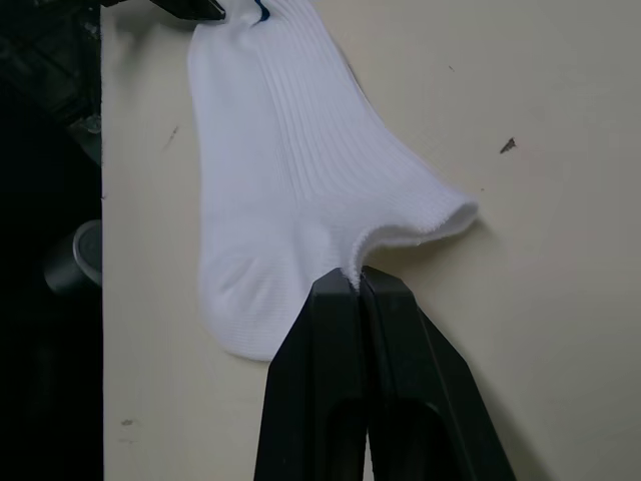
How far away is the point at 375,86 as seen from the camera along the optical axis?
0.525ft

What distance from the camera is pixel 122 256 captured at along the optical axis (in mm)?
165

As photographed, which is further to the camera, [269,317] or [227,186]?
[227,186]

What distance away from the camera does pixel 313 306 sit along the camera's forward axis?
0.073 m

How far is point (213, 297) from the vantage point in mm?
129

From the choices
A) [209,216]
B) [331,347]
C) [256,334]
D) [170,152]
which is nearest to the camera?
[331,347]

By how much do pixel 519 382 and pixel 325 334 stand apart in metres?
0.060

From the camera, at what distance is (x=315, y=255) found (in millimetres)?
118

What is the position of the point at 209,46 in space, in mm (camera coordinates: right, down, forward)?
(-58, -102, 207)

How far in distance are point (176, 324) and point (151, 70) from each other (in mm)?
168

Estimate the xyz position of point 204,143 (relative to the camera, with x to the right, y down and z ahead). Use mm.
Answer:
(-51, -42, 173)

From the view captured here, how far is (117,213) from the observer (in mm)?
178

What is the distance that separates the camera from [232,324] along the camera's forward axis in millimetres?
123

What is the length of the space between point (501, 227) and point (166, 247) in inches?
4.89

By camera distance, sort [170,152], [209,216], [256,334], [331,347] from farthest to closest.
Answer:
[170,152], [209,216], [256,334], [331,347]

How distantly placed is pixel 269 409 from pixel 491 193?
0.304 ft

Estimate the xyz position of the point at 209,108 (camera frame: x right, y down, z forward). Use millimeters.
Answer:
(-51, -60, 182)

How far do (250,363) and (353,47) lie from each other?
0.466 feet

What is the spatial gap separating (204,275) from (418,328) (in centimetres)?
8.9

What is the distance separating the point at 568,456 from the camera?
0.088 m

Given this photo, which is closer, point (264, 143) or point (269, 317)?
point (269, 317)

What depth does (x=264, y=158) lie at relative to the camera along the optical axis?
15.6 cm

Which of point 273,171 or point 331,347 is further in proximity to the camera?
point 273,171
